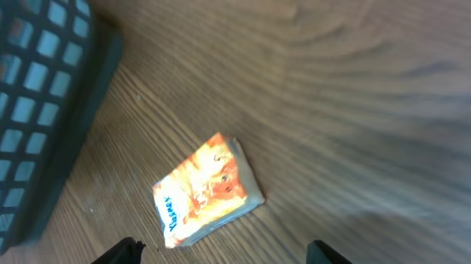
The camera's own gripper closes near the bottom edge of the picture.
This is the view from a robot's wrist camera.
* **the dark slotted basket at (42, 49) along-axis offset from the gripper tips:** 20 centimeters
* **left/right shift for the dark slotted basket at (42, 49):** 18 centimeters to the left
